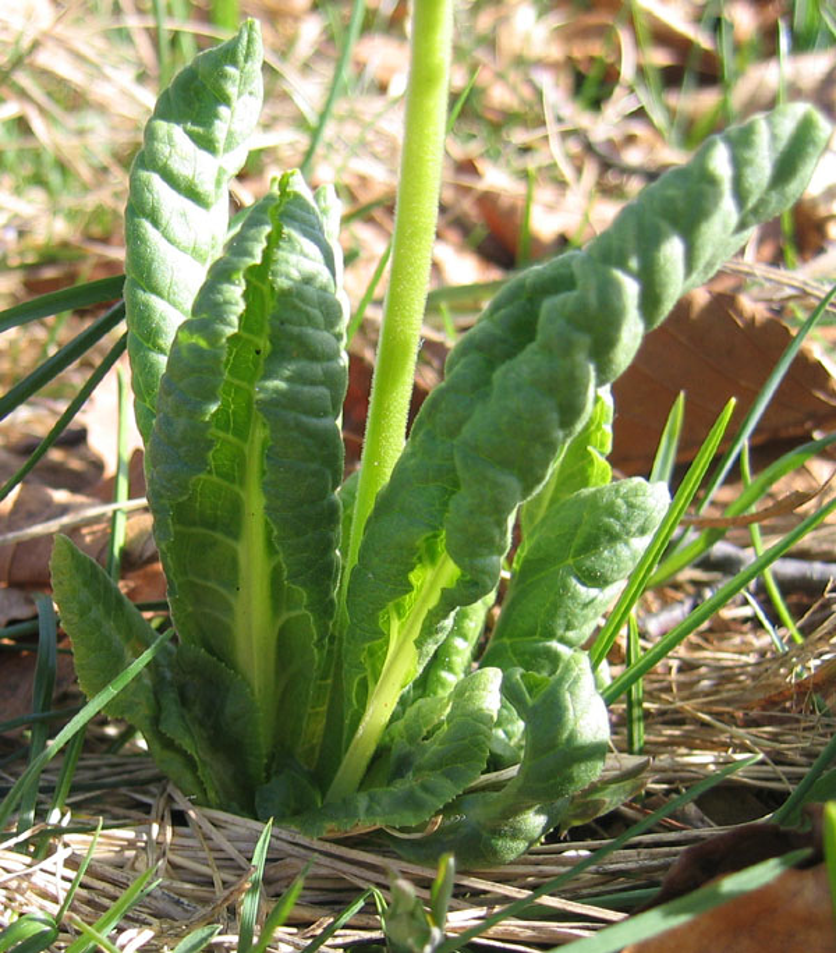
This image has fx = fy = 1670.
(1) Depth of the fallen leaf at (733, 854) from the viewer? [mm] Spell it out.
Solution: one hundred ninety-seven millimetres
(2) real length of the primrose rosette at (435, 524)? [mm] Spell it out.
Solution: one hundred one millimetres
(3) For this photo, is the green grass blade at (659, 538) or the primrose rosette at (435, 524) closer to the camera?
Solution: the primrose rosette
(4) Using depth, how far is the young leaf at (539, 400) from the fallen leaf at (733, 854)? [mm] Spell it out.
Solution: sixty millimetres
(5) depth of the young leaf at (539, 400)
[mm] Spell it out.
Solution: one hundred eighty-one millimetres
